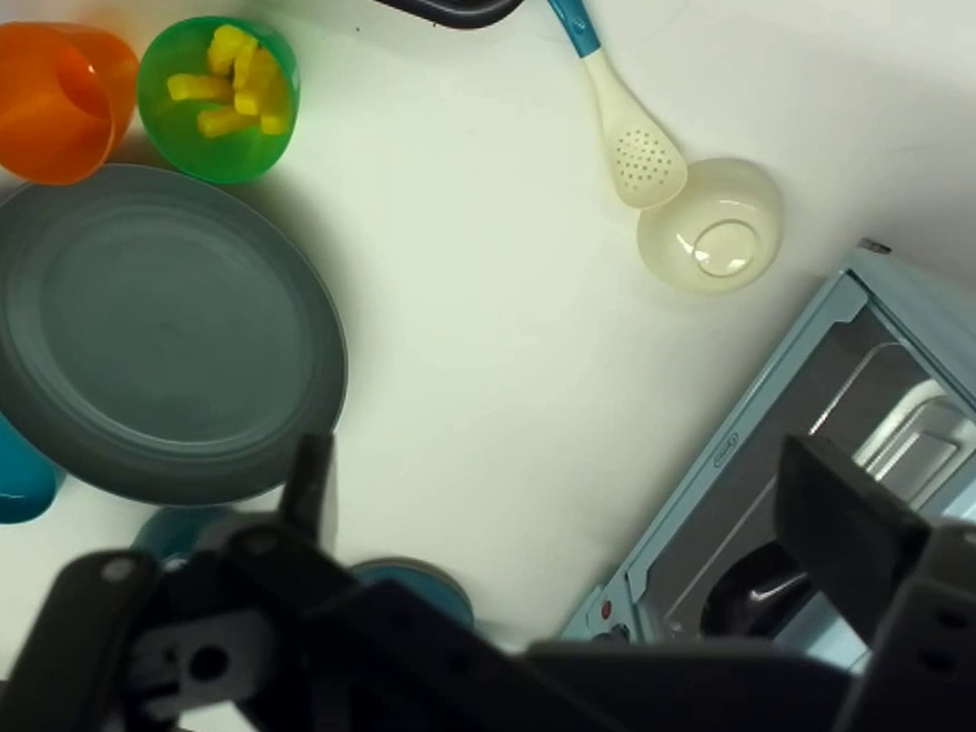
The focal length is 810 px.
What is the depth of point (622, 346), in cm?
51.8
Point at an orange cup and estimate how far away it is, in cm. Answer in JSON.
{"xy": [36, 100], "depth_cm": 45.1}
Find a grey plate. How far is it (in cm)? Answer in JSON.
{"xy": [154, 321], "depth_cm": 55.1}
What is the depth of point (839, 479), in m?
0.137
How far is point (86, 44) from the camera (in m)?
0.400
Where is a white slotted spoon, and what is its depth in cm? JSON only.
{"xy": [642, 162], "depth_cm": 44.8}
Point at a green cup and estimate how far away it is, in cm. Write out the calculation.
Location: (215, 154)
Edge pixels: (218, 17), (218, 183)
Span in pixels = 183 - 17 = 166 px
Real span ≈ 8.0 cm
Depth = focal length × real span / span in pixels = 810 × 8.0 / 166 = 39.0 cm
